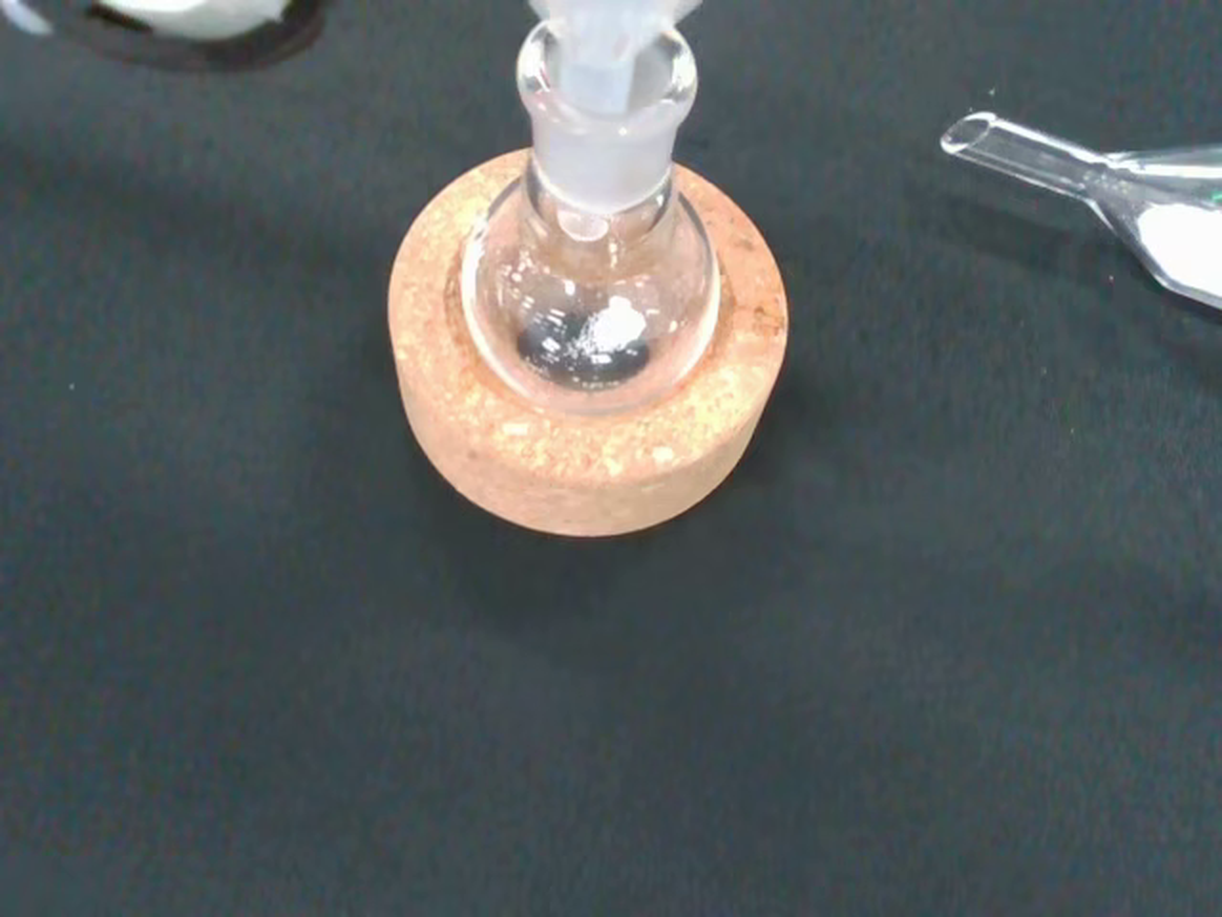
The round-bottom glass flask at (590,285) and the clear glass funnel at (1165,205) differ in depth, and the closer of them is the round-bottom glass flask.
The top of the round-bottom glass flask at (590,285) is 3.6 in above the table.
